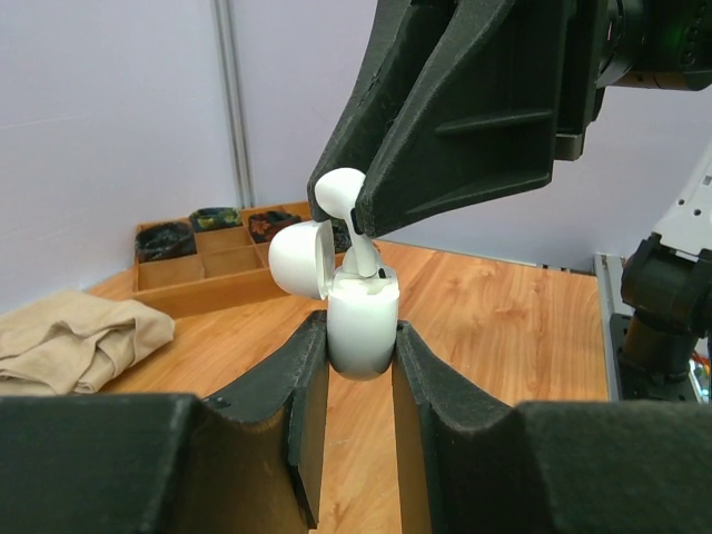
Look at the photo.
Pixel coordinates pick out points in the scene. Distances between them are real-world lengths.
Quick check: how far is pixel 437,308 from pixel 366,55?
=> 19.2 inches
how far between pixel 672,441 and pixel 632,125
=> 30.4 inches
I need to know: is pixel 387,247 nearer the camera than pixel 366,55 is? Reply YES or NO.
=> NO
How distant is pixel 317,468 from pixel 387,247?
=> 26.9 inches
